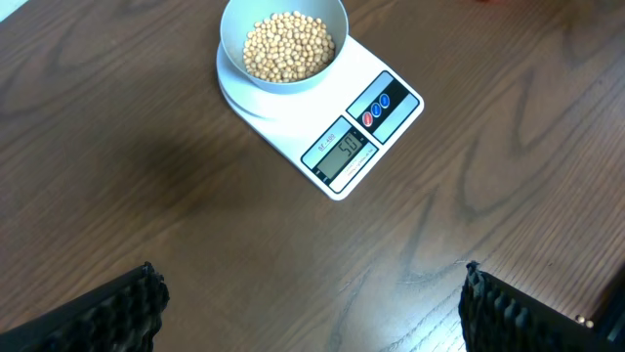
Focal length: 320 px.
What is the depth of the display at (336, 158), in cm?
34.7
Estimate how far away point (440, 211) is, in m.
0.344
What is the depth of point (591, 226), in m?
0.341
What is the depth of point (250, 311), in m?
0.321
